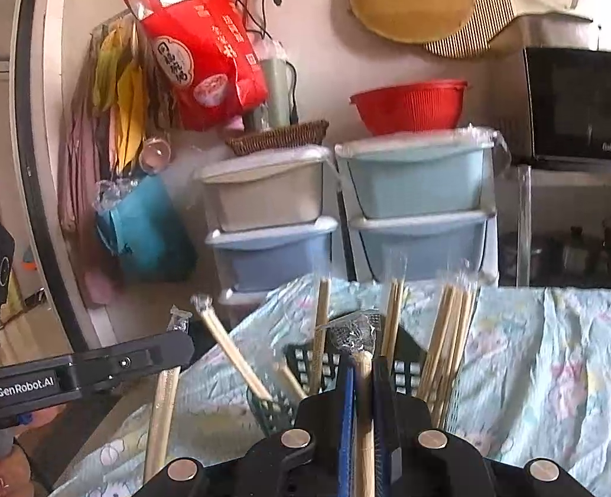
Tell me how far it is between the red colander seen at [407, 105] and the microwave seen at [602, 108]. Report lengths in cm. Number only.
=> 43.5
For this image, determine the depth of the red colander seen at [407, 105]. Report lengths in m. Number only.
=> 0.720
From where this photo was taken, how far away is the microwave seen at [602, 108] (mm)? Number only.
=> 528
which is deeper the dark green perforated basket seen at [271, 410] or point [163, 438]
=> dark green perforated basket seen at [271, 410]
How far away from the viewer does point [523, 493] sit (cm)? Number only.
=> 5.2
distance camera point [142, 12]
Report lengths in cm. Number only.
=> 74.9
